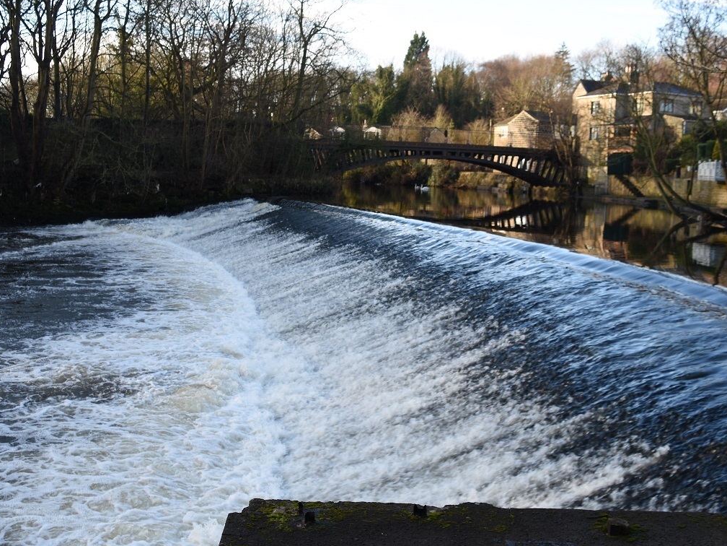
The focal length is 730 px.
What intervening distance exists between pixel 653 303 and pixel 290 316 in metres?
5.53

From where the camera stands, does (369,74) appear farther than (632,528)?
Yes

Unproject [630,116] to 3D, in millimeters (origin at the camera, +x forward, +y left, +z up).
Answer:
(35507, -12688, 7446)

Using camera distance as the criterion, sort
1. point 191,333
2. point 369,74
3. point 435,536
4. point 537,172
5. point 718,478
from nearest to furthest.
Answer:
point 435,536 → point 718,478 → point 191,333 → point 369,74 → point 537,172

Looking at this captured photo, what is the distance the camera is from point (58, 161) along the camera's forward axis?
2890 centimetres

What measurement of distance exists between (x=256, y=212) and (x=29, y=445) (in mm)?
19371

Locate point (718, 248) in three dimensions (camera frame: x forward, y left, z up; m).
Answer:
(22.16, -10.44, 0.74)

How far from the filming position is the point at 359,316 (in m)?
10.2

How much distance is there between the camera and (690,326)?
23.2 feet

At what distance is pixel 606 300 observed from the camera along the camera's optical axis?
831 centimetres

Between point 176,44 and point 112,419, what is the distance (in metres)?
29.9

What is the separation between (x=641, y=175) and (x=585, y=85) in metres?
29.7

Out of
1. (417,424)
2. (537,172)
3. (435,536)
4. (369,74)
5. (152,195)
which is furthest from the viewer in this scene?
(537,172)

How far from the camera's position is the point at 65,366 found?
340 inches

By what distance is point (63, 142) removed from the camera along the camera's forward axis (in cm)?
2894

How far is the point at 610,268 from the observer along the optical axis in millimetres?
9913

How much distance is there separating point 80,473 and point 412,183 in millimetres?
58404

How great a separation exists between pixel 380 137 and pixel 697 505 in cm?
4254

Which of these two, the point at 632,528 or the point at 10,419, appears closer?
the point at 632,528

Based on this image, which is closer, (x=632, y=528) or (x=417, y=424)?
(x=632, y=528)

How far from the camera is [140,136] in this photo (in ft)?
105

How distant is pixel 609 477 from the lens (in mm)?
4816

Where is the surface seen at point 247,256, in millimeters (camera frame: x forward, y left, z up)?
(17801, 2831, 399)
